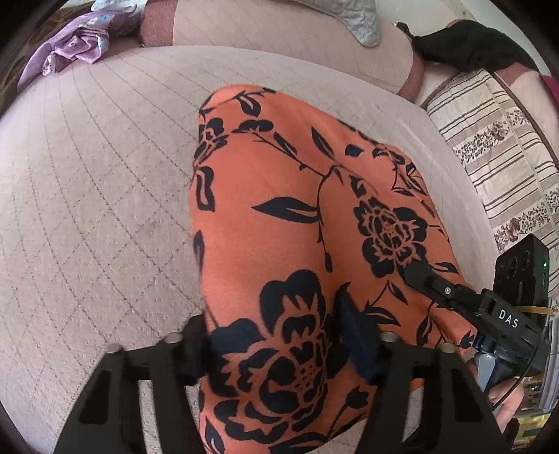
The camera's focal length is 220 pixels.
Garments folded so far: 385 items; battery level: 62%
Say which is more distant from the camera: the orange floral garment at (279, 216) or the quilted pinkish bedspread at (97, 195). -> The quilted pinkish bedspread.
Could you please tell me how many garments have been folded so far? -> So far, 385 garments have been folded.
is the point at (202, 245) nearer to camera compared to the point at (271, 120)
(Y/N) -> Y.
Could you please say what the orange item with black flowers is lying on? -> It is lying on a pale quilted cover.
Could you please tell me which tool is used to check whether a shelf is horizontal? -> A spirit level
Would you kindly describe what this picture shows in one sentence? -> An orange cloth item with a black floral print lies on a pale quilted surface, with black gripper parts in the foreground and other fabrics around the edges.
Straight-line distance, the point at (419, 306) to the orange floral garment at (279, 216)? -> Approximately 11.8 cm.
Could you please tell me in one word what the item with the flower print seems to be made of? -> Fabric
